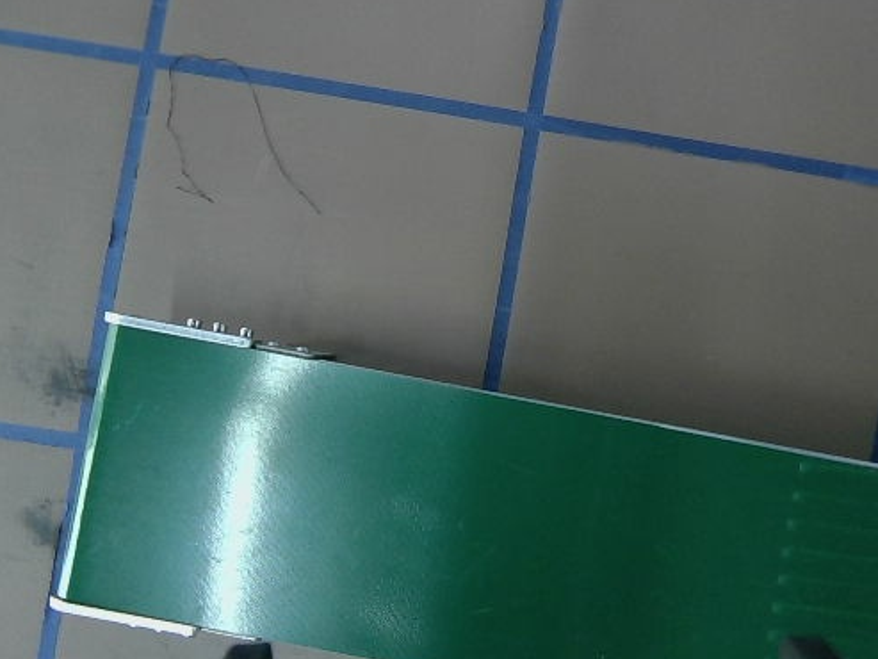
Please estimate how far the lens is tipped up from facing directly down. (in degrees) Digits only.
4
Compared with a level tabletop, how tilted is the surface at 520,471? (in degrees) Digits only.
1
